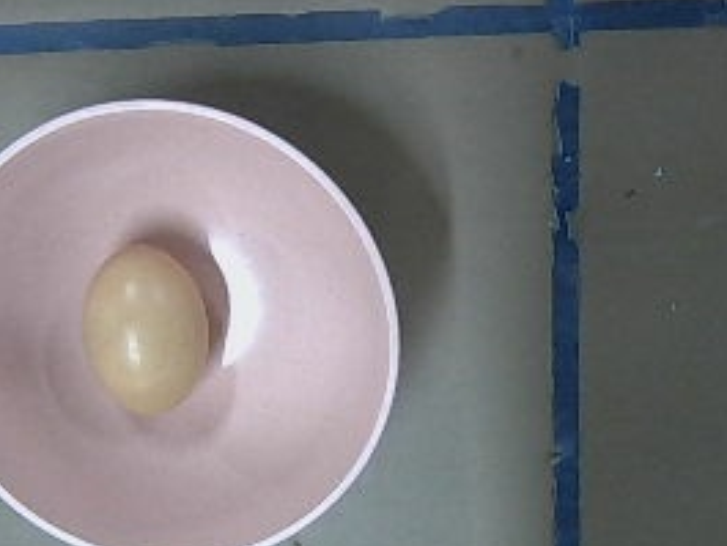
Input: Determine whether pixel (470, 168) is located at a distance greater than 0.9 metres from the camera.
[A] Yes
[B] No
Output: B
Input: Could you estimate how far pixel (283, 377) is from the camera?
[A] 0.11 metres
[B] 0.46 metres
[C] 0.23 metres
Output: B
Input: In this picture, how far from the camera is pixel (706, 541)?
[A] 0.30 metres
[B] 0.74 metres
[C] 1.18 metres
[D] 0.47 metres
Output: D
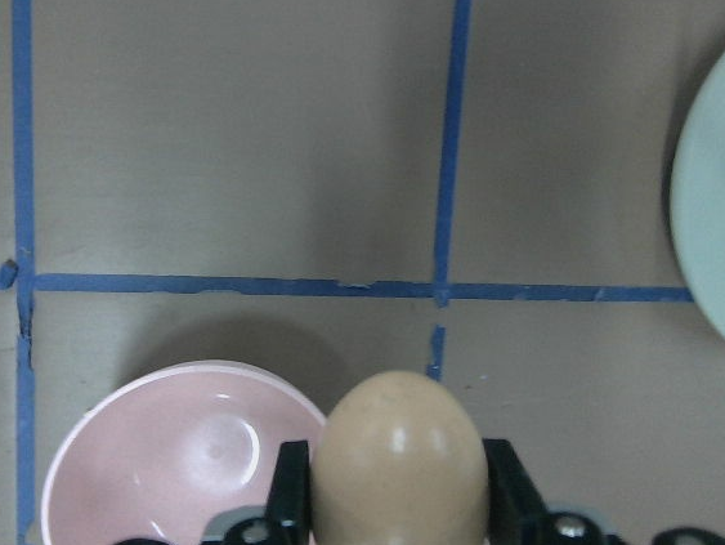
Input: Determine whether pixel (596, 338) is located at a distance greater than 0.8 metres from the camera.
[A] Yes
[B] No
Output: B
Input: Could you estimate how far pixel (175, 253) is from the camera?
[A] 0.34 metres
[B] 0.50 metres
Output: A
Input: In this picture, how far from the camera is pixel (459, 193)?
[A] 0.21 metres
[B] 0.36 metres
Output: B
